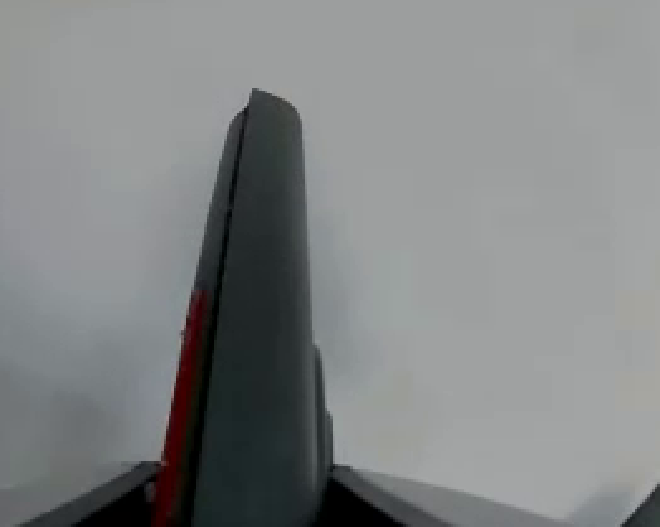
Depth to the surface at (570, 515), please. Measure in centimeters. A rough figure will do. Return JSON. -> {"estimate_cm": 56}
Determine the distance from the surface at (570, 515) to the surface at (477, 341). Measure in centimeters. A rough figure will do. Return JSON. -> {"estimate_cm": 50}
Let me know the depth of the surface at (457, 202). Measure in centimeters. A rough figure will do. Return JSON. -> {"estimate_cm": 31}
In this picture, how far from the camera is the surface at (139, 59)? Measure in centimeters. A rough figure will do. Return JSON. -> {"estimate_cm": 21}
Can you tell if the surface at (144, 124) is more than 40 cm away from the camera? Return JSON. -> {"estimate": false}
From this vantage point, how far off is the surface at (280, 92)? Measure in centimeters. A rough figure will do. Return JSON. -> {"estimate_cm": 25}
